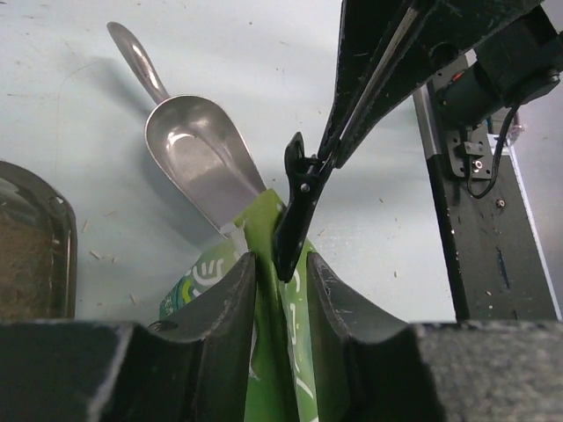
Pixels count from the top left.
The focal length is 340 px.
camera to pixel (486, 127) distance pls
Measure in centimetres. 44.2 cm
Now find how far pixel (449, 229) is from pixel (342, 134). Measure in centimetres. 29.7 cm
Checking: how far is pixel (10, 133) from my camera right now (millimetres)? 301 mm
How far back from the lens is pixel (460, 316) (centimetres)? 36.7 cm
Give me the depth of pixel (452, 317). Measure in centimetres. 36.1 cm
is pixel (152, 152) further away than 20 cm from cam Yep
